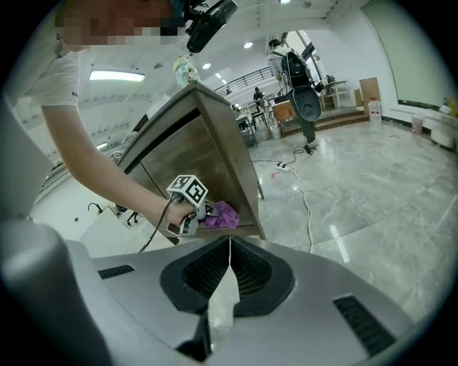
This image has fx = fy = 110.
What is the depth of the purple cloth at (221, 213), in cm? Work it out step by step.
Physical size ≈ 10.0 cm
Edges: (221, 201), (221, 227)
Size in pixels = 227 - 201 = 26 px
Depth = focal length * physical size / size in pixels = 110 * 10.0 / 26 = 42.3 cm
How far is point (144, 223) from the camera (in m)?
1.511
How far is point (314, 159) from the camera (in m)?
1.021
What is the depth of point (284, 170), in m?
1.081
